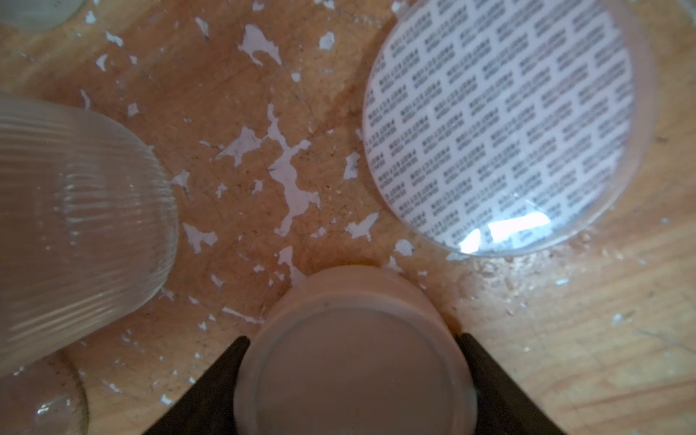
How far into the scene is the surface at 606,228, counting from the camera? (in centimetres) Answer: 8.4 cm
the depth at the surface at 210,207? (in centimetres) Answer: 10.5 cm
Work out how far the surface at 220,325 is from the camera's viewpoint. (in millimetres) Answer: 111 mm
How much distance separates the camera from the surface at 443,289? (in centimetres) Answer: 9.5 cm
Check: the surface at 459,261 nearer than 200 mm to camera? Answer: Yep
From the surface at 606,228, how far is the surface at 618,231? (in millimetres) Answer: 4 mm
